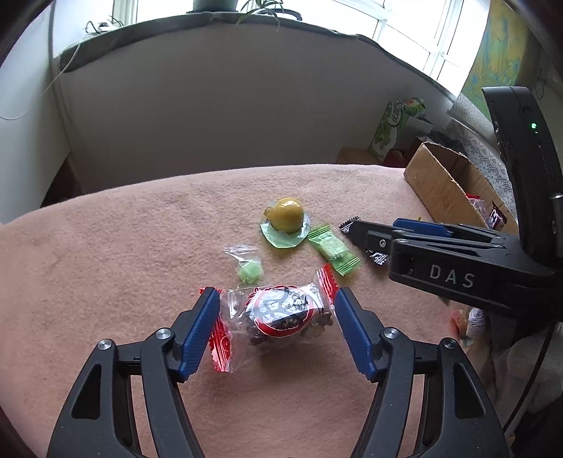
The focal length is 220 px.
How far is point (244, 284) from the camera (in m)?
0.14
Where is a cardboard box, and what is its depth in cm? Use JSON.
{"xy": [438, 174], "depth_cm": 19.5}
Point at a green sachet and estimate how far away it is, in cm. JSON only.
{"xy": [333, 248], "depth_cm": 16.2}
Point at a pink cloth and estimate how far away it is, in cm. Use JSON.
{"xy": [114, 263], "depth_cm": 12.7}
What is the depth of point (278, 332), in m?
0.10
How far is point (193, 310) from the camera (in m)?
0.09
